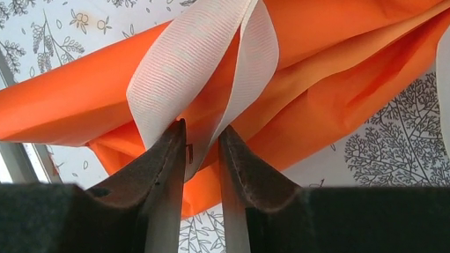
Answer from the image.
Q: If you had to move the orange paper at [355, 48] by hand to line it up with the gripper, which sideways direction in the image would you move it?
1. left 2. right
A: 1. left
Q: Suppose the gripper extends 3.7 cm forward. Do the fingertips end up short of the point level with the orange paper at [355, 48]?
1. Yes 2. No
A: 2. No
